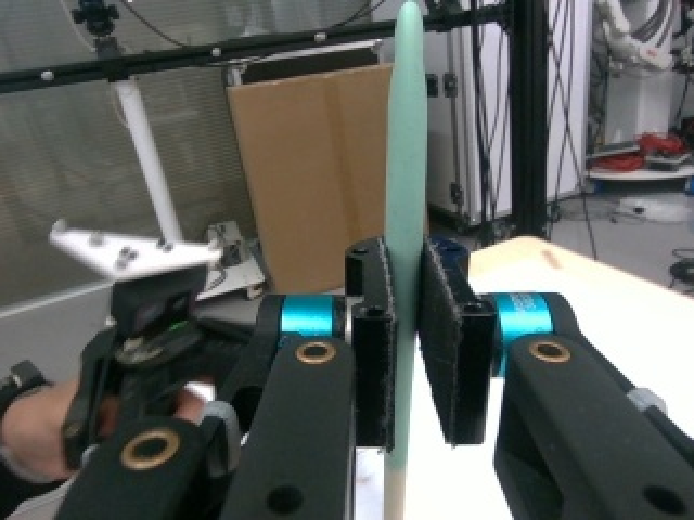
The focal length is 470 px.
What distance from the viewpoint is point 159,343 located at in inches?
10.68

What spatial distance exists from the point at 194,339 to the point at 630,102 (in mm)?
3107

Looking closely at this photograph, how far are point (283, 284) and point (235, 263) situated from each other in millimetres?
332

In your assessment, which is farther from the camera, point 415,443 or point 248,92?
point 248,92

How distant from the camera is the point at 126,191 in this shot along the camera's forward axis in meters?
2.28

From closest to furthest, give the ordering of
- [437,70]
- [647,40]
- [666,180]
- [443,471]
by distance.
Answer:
1. [443,471]
2. [437,70]
3. [647,40]
4. [666,180]

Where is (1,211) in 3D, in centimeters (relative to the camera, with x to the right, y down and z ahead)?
(-154.0, -21.8, 210.4)

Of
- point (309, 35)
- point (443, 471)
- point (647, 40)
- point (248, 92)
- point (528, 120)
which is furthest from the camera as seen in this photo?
point (647, 40)

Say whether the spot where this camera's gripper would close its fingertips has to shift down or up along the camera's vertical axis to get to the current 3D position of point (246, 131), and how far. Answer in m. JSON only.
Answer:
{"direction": "up", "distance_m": 0.484}

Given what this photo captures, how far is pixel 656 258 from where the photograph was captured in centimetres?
194.7

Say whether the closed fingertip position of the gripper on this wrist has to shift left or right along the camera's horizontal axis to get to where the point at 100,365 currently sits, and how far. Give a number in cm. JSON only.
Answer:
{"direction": "left", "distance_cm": 14.2}

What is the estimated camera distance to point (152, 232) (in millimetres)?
2389

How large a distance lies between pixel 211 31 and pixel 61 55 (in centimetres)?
64.4

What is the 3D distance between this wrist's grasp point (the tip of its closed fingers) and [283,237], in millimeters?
1837

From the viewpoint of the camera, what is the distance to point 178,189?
7.625 ft

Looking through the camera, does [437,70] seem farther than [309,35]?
Yes

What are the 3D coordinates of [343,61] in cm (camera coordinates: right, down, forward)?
(-1.3, -85.1, 201.5)

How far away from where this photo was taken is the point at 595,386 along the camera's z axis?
60 millimetres

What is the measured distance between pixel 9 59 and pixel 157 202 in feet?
2.72

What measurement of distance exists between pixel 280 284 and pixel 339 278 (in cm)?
25.3

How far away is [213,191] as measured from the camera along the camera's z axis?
239.6cm

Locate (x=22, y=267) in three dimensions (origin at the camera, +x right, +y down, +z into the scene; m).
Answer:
(-1.511, 0.035, 2.203)

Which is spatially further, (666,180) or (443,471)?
(666,180)

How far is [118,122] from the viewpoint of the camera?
2.18 meters

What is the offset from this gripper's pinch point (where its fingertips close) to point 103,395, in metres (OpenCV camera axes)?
(-0.132, 0.061, 0.123)

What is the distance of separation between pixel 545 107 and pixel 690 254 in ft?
3.64

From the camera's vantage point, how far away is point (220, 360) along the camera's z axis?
0.897 feet
